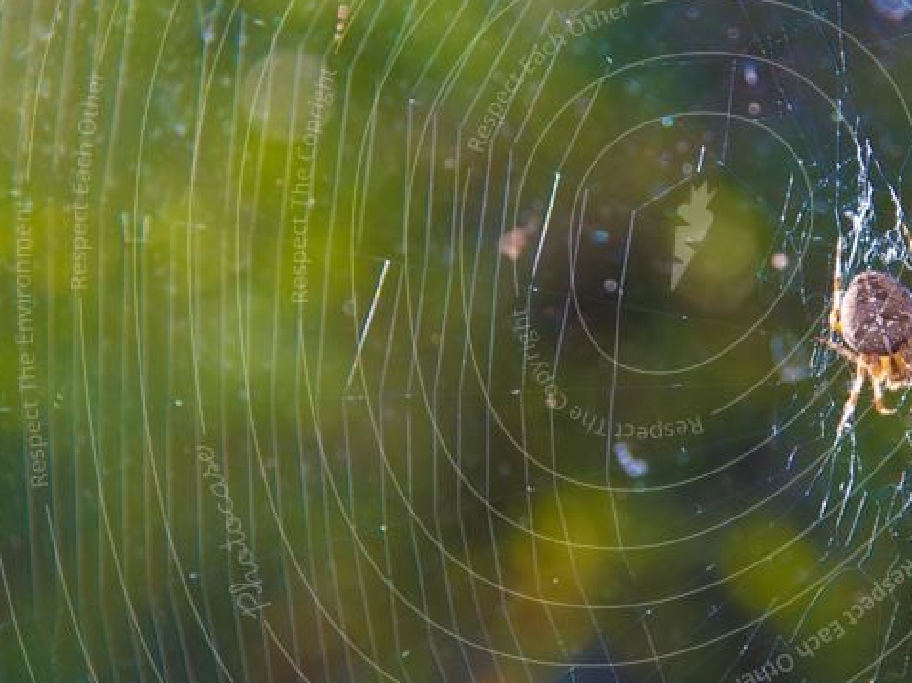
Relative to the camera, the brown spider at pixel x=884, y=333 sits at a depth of 215 millimeters.
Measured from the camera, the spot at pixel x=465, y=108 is 206 millimeters away.
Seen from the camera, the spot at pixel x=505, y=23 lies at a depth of 206 millimeters.
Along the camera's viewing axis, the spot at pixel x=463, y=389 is 209 millimeters out.
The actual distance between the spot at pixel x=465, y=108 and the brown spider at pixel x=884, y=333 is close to 64 millimeters.
